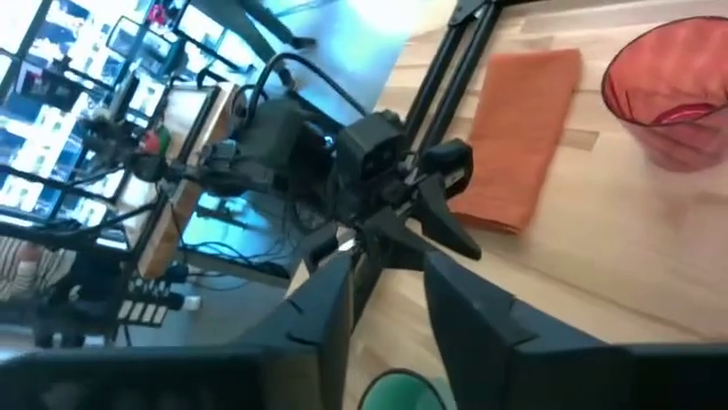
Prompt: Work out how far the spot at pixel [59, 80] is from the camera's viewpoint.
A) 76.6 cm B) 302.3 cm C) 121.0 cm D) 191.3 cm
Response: B

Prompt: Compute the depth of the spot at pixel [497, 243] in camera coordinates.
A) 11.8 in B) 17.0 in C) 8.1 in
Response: B

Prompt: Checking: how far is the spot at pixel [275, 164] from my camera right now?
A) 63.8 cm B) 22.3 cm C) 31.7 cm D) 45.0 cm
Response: C

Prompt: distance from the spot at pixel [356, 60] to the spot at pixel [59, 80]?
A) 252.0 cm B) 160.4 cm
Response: A

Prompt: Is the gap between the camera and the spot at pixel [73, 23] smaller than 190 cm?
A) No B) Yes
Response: A

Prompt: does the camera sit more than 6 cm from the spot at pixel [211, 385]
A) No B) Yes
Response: A

